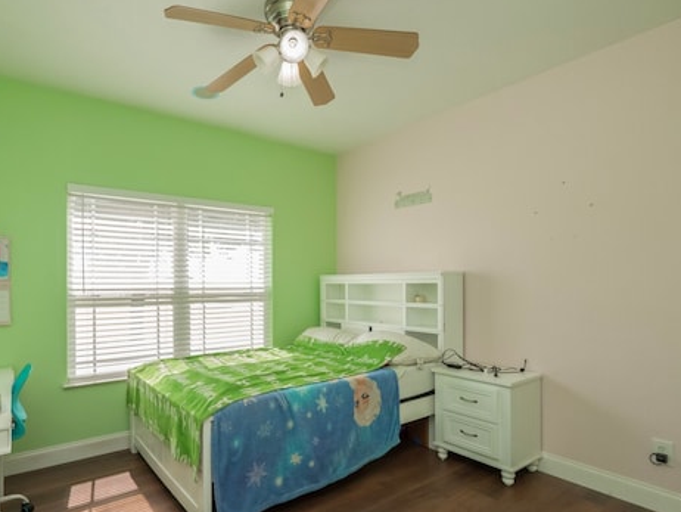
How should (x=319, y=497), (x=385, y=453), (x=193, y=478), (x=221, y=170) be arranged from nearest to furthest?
1. (x=193, y=478)
2. (x=319, y=497)
3. (x=385, y=453)
4. (x=221, y=170)

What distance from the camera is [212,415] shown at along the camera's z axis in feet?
6.19

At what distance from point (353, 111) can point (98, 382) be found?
295 centimetres

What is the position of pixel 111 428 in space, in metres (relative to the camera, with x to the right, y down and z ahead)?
(-1.78, 1.34, 2.78)

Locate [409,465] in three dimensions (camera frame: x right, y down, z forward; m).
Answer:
(0.48, 1.53, 2.86)

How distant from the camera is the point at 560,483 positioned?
270cm

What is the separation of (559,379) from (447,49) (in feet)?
7.42

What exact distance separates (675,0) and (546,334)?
1.93m

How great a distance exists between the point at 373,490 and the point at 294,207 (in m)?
2.68

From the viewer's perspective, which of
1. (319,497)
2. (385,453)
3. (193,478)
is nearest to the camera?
(193,478)

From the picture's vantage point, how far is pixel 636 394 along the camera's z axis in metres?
2.55

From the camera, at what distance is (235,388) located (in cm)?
218

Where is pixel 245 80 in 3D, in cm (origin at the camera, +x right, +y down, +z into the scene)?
(-68, -120, 280)

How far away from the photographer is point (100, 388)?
2.76 metres

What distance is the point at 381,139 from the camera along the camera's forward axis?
412cm

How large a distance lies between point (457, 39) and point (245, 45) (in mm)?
1231

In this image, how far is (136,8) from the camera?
2020mm

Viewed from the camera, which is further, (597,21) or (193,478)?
(597,21)

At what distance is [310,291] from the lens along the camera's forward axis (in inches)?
166

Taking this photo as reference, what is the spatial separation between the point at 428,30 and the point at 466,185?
52.1 inches

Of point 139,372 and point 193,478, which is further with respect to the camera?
point 139,372

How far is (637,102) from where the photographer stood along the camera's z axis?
2660 mm

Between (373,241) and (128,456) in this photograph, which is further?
(373,241)
